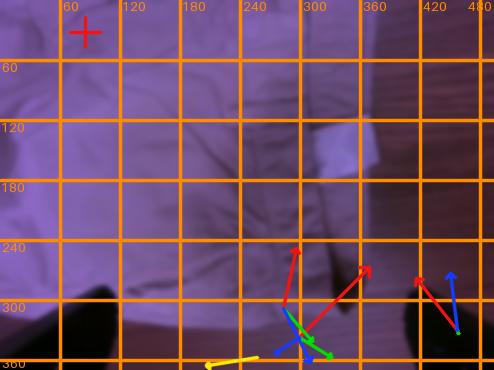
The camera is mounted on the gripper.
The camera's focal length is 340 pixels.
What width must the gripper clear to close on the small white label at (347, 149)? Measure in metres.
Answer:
0.043
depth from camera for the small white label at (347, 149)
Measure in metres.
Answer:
0.232
